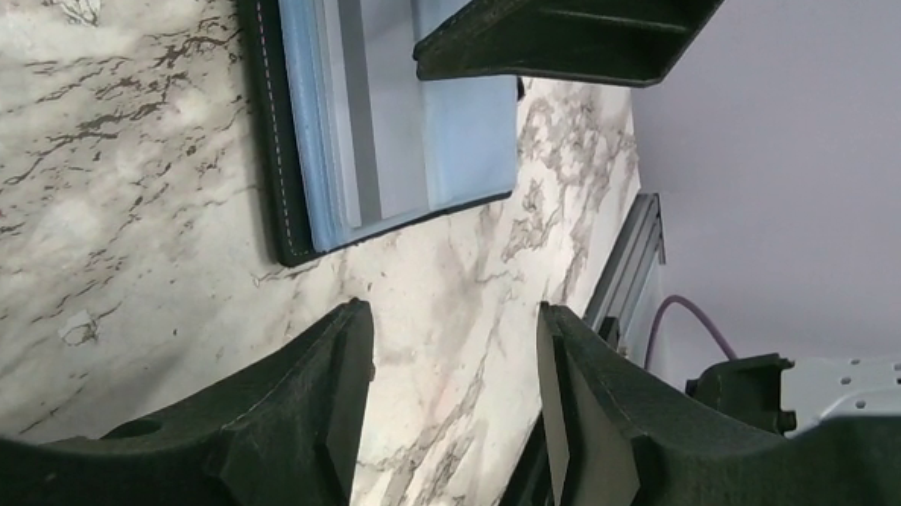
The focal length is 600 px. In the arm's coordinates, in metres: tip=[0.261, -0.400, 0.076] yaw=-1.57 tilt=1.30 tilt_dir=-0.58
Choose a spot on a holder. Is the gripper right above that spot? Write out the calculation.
Holder: at (377, 99)
Going straight down, the gripper lands at: (274, 312)
Gap right in the picture ≈ 0.028 m
Gap up in the picture ≈ 0.070 m
Picture right, in the arm's axes = (cos(yaw), sin(yaw)) = (cos(-1.57), sin(-1.57)) = (0.001, -1.000)
Picture up, in the arm's axes = (-sin(yaw), cos(yaw)) = (1.000, 0.001)
Move = gap right × picture right + gap up × picture up = 0.028 × (0.001, -1.000) + 0.070 × (1.000, 0.001) = (0.070, -0.028) m
New position = tip + move = (0.261, -0.400) + (0.070, -0.028) = (0.331, -0.428) m
Length of the move = √(0.070² + (-0.028)²) = 0.075 m
Lined up (within 0.02 m)? 0.075 ≥ 0.02, so no
